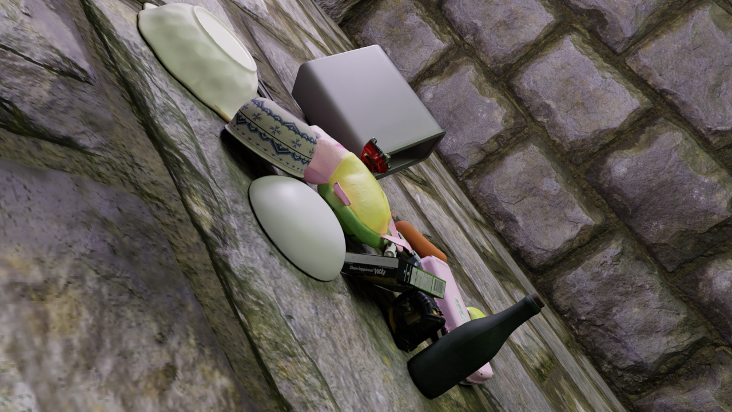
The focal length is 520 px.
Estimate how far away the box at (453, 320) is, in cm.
80.6
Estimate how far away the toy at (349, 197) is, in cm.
75.5
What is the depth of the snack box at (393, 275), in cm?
69.5
